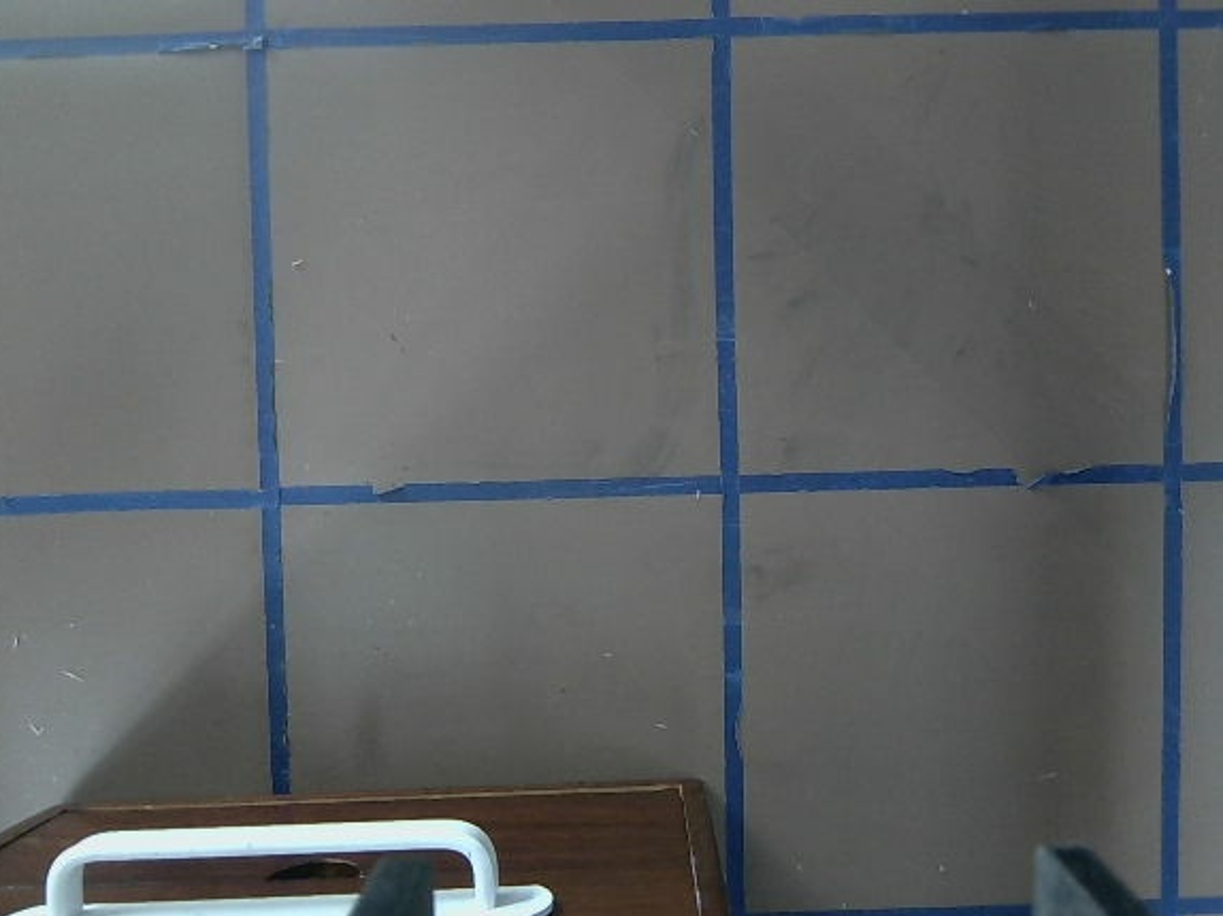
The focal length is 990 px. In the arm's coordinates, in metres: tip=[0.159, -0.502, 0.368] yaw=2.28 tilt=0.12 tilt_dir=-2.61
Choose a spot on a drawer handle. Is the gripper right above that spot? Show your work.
Drawer handle: pixel (271, 840)
Where the gripper would land: (671, 631)
Offset right in the picture ≈ -0.154 m
Offset up in the picture ≈ -0.057 m
Picture right, in the arm's axes = (cos(yaw), sin(yaw)) = (cos(2.28), sin(2.28)) = (-0.651, 0.759)
Picture up, in the arm's axes = (-sin(yaw), cos(yaw)) = (-0.759, -0.651)
Move = offset right × picture right + offset up × picture up = -0.154 × (-0.651, 0.759) + (-0.057) × (-0.759, -0.651) = (0.144, -0.080) m
Goal = tip + move = (0.159, -0.502) + (0.144, -0.080) = (0.303, -0.582) m
Distance to move = √(0.144² + (-0.080)²) = 0.165 m
Lined up (within 0.02 m)? 0.165 ≥ 0.02, so no
